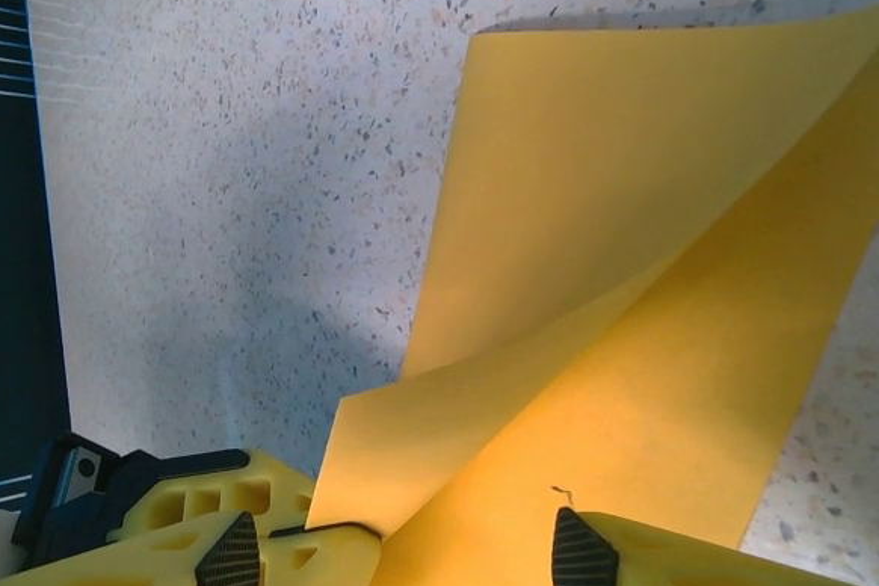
The straight-line distance between the gripper tips and the paper @ <604, 148> is 8.6 cm.
